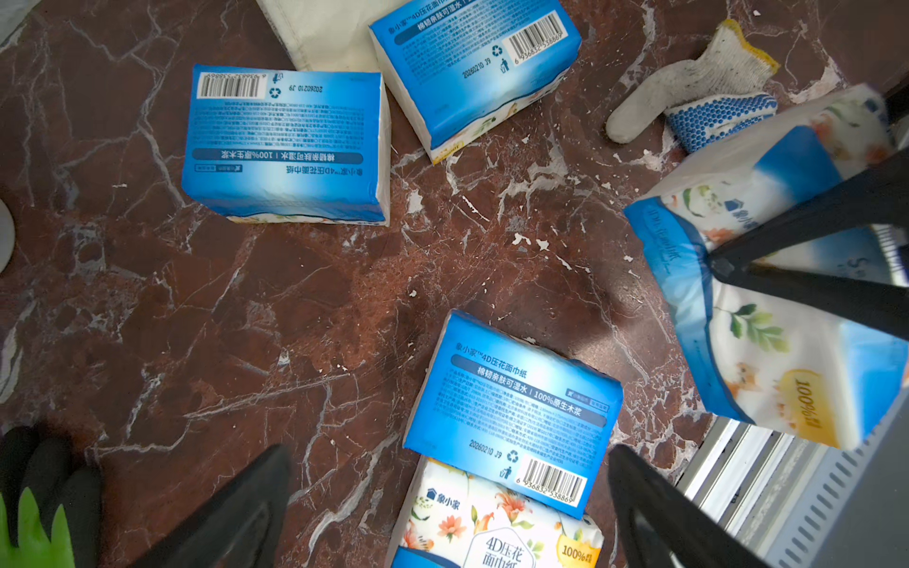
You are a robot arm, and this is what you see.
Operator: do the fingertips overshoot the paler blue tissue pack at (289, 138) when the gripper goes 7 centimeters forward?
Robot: no
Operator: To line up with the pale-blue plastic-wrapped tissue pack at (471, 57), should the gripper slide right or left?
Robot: right
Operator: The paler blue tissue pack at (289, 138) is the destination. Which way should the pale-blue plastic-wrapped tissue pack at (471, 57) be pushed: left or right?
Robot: left
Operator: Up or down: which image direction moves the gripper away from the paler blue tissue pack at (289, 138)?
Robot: down
